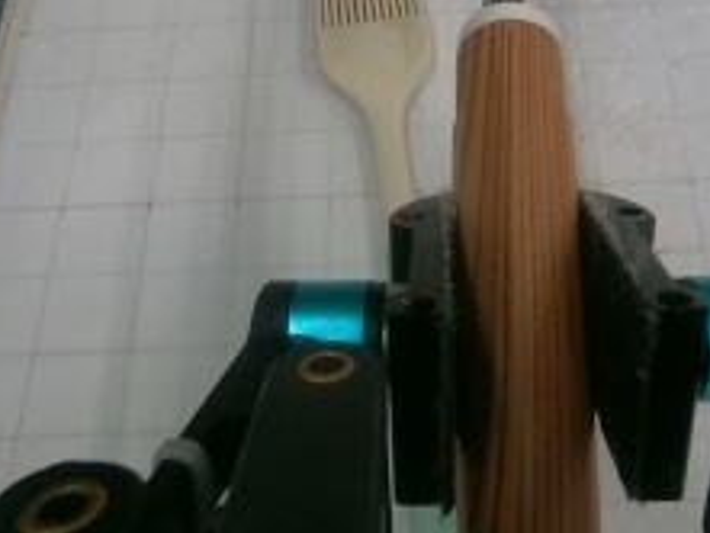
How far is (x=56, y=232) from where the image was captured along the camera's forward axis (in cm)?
19.4

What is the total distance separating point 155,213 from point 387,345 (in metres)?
0.134

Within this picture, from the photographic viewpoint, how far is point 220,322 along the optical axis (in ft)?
0.585

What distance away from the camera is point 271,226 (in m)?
0.185

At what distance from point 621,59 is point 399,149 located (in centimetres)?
6.9

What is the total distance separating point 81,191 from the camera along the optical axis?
0.648 ft

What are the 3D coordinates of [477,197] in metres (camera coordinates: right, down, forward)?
(0.015, -0.008, 0.082)

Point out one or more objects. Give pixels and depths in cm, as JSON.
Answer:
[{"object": "wooden handle", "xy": [518, 165], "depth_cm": 8.1}]

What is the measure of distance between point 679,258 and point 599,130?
4.1 centimetres

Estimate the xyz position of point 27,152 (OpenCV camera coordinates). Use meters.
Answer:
(-0.090, -0.032, 0.205)

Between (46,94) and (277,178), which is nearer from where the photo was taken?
(277,178)

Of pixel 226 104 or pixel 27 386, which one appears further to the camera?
pixel 226 104

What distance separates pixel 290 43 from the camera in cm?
20.5

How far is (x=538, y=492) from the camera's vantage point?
71 millimetres

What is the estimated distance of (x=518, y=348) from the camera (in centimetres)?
7.5

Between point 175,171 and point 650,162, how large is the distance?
0.419ft

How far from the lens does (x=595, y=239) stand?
77mm

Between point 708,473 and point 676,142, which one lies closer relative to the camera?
point 708,473
